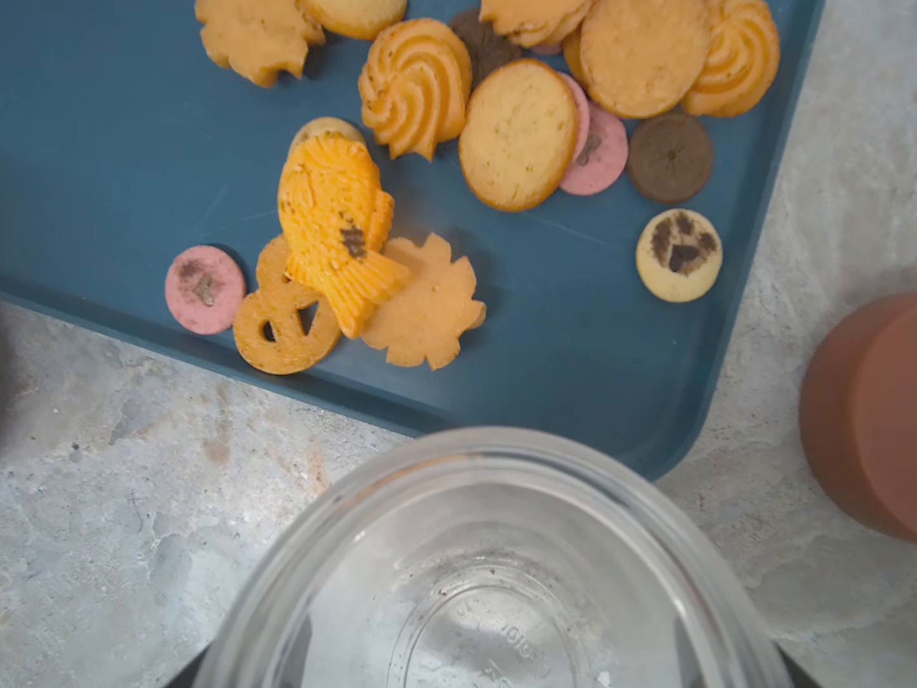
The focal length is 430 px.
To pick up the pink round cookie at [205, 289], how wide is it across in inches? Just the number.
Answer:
1.2
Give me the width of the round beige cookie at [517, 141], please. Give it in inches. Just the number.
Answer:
1.5
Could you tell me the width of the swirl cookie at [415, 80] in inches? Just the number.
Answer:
1.5
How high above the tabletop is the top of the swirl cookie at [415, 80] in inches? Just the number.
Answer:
1.1
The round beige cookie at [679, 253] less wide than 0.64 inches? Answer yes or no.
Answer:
No
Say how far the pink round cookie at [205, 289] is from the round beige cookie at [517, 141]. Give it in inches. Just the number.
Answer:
4.9
